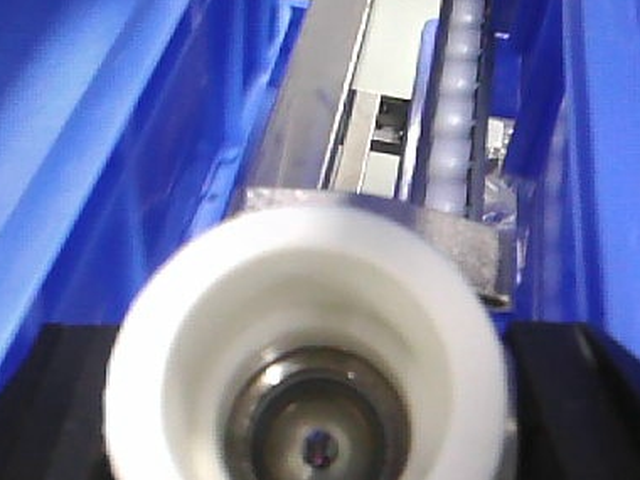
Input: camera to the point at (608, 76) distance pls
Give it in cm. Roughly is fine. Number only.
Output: 23
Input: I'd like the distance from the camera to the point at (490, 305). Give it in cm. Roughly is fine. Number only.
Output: 33
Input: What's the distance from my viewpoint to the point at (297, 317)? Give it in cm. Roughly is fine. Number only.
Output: 10
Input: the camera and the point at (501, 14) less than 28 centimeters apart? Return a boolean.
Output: false
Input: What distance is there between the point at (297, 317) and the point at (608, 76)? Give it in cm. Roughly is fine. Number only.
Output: 16
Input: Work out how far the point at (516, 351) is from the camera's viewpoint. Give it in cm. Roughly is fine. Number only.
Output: 10
